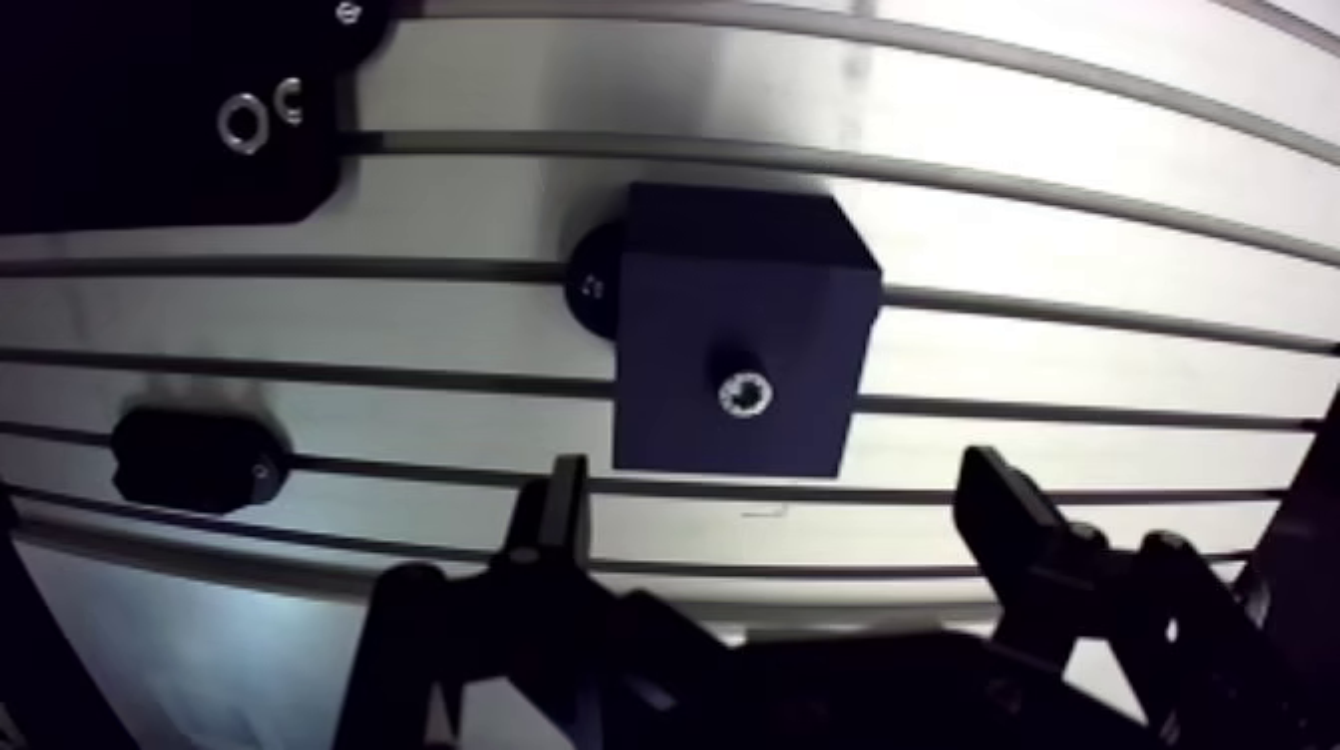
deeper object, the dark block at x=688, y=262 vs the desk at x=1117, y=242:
the desk
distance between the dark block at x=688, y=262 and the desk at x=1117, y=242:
19.7 cm
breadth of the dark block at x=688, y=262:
7.2 cm
